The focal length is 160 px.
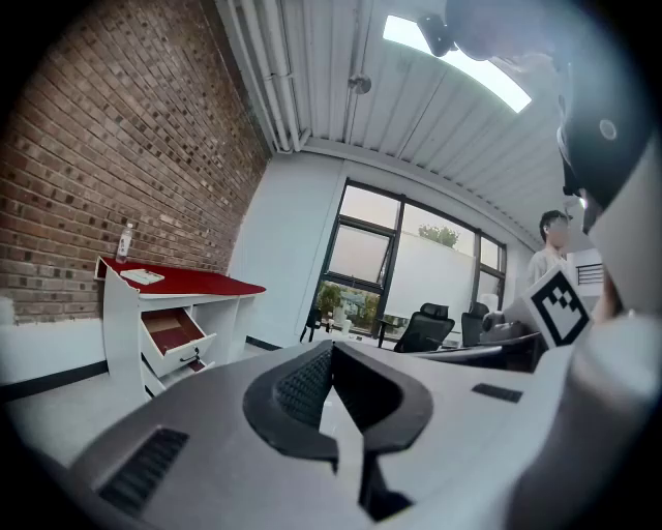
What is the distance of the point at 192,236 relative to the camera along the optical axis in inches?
44.25

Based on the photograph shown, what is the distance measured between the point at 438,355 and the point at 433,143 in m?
2.434

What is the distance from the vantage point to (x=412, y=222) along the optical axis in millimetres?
2260

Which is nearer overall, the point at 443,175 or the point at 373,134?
the point at 373,134

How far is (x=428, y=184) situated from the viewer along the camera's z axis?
1948 mm

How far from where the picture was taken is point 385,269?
2.149 metres

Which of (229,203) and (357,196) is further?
(357,196)

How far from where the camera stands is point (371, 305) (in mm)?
2107

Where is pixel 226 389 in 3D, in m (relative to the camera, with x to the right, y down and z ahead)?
(-0.038, 0.047, 0.042)

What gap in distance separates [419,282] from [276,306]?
6.644 ft

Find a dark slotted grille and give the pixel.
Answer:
[144,469]

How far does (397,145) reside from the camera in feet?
5.568

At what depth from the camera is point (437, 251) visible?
2.226m

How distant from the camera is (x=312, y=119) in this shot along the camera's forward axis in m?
1.585

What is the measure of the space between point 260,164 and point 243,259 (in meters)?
1.286

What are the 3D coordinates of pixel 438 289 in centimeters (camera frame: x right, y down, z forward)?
(172.7, 40.0, 215.0)

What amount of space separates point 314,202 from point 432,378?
6.738ft

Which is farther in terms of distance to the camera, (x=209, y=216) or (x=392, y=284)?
(x=392, y=284)
